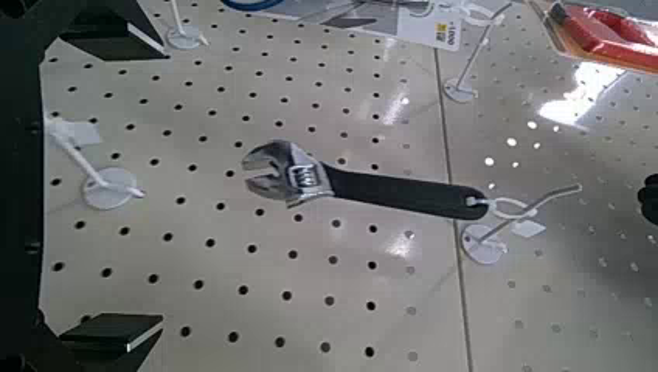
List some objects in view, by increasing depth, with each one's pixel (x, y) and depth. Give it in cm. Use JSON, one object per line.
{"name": "black handled adjustable wrench", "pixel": [298, 179], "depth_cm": 19.1}
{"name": "black object", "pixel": [415, 196], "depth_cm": 19.6}
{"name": "white pegboard hook", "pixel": [110, 188], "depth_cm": 23.7}
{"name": "white pegboard hook", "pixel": [481, 242], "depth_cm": 26.6}
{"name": "packaged tool", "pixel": [610, 36], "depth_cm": 27.8}
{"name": "red tool", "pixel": [595, 30], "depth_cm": 28.6}
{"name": "white pegboard hook", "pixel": [180, 36], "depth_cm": 32.6}
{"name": "white pegboard hook", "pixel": [457, 89], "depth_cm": 35.2}

